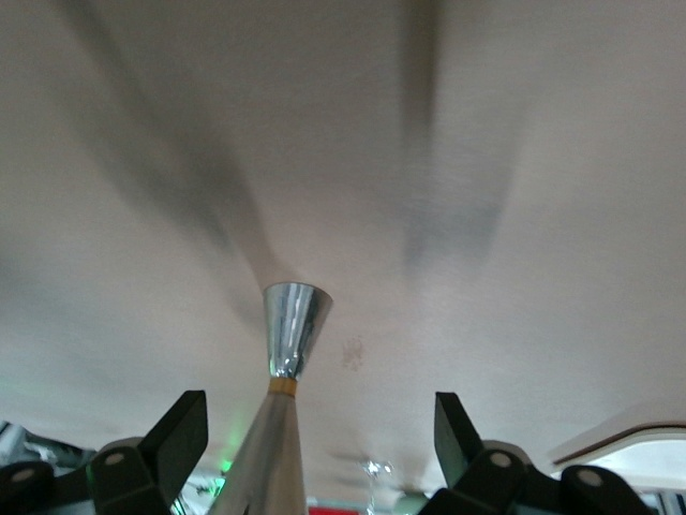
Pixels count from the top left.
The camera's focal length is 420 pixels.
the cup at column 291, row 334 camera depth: 226 millimeters
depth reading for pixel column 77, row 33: 117 millimeters
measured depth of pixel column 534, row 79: 117 millimeters
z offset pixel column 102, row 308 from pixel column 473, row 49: 164 millimeters
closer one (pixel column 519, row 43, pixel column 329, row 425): pixel column 519, row 43
